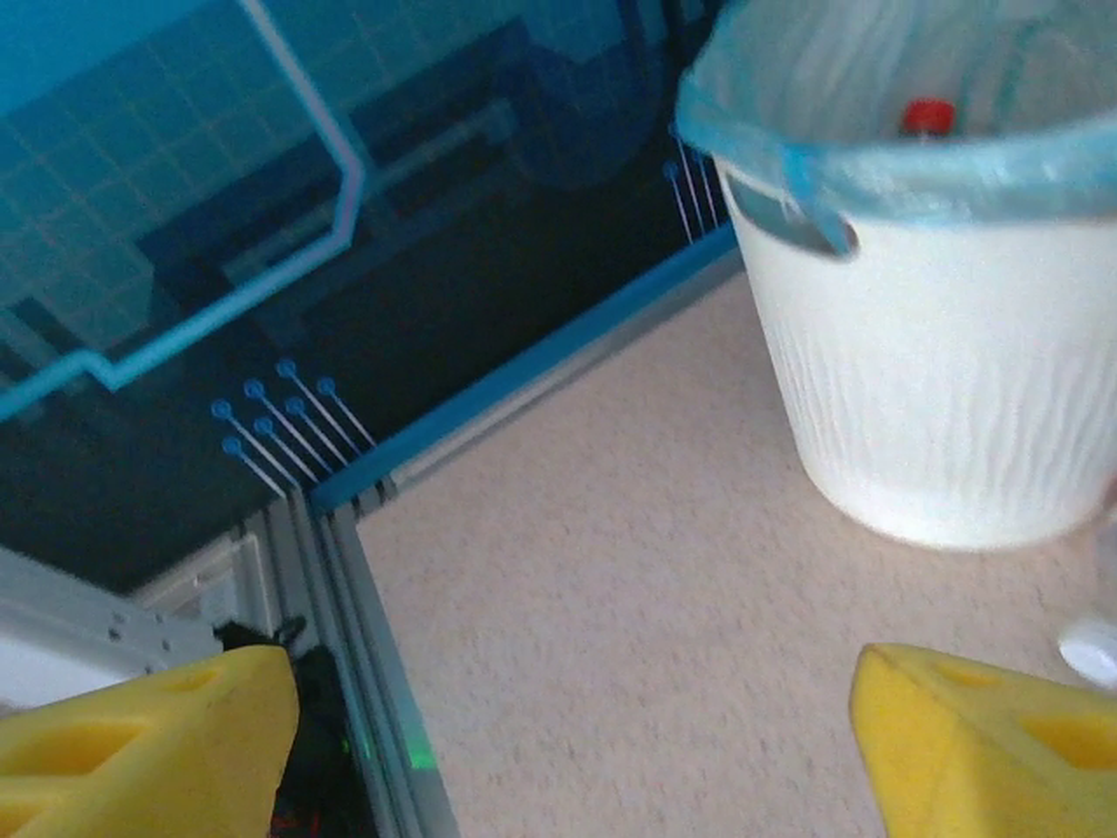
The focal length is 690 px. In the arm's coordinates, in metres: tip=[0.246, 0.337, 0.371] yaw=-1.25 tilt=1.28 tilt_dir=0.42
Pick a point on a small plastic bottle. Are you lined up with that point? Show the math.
Small plastic bottle: at (1088, 645)
Where the gripper would land if it went straight down: below the picture
Error right in the picture ~ 0.175 m
Error up in the picture ~ 0.128 m
Picture right, in the arm's axes = (cos(yaw), sin(yaw)) = (cos(-1.25), sin(-1.25)) = (0.315, -0.949)
Picture up, in the arm's axes = (-sin(yaw), cos(yaw)) = (0.949, 0.315)
Move = error right * picture right + error up * picture up = 0.175 * (0.315, -0.949) + 0.128 * (0.949, 0.315) = (0.177, -0.126) m
Target = tip + move = (0.246, 0.337) + (0.177, -0.126) = (0.423, 0.211) m
Distance to move = sqrt(0.177**2 + (-0.126)**2) = 0.217 m
Lined up (within 0.02 m)? 0.217 >= 0.02, so no
